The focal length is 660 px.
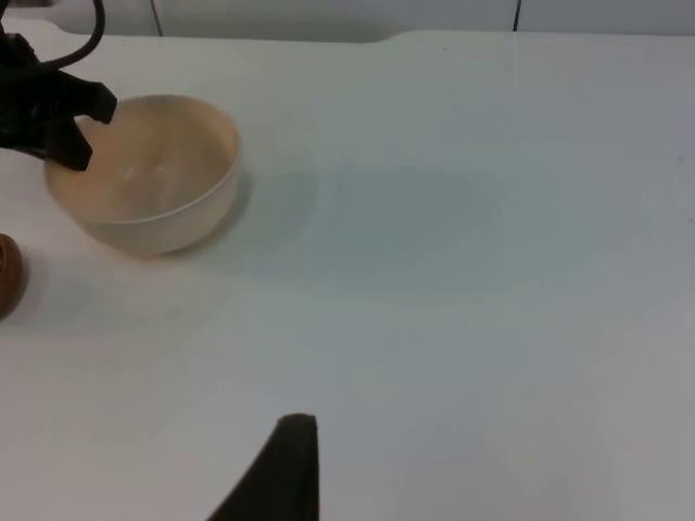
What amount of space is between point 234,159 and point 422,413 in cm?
24.6

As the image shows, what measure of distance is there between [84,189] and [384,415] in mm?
287

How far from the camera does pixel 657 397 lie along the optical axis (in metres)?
0.428

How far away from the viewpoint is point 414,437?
1.366 ft

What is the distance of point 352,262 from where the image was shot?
513mm

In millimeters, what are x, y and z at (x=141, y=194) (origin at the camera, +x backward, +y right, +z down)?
(-553, -170, -71)

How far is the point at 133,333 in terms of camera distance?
0.477 metres

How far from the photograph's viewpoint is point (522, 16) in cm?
70.6

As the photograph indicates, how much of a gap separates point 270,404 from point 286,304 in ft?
0.273

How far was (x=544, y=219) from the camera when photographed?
0.535 meters

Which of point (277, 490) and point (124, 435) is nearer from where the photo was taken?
point (277, 490)

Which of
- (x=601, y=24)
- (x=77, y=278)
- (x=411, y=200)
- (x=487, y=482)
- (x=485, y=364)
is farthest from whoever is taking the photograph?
(x=601, y=24)

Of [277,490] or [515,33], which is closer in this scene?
[277,490]

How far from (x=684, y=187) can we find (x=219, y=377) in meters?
0.406

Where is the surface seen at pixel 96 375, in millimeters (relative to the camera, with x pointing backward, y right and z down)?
(-456, -171, 65)

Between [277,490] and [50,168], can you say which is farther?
[50,168]

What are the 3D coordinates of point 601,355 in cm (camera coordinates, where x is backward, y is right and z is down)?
(-45.0, 17.2, 5.1)

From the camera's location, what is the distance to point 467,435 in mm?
416

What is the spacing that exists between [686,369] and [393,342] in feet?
0.634

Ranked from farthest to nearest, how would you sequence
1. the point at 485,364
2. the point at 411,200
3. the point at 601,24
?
the point at 601,24
the point at 411,200
the point at 485,364

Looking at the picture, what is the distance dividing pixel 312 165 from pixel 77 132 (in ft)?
0.642

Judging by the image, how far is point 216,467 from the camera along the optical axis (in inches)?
16.10

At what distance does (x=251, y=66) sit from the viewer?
0.693 metres
